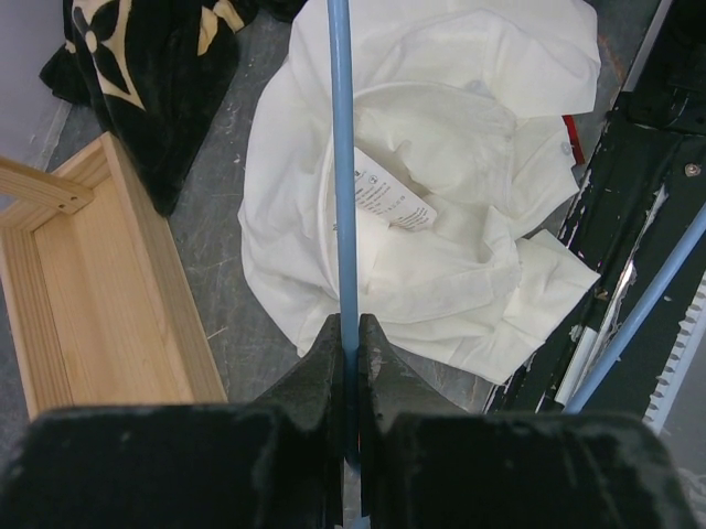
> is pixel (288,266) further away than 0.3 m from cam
yes
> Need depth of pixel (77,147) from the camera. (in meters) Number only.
0.630
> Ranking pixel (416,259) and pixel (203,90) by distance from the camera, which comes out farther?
pixel (203,90)
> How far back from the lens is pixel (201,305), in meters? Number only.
0.515
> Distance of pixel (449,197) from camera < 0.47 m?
yes
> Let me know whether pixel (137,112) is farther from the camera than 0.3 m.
yes
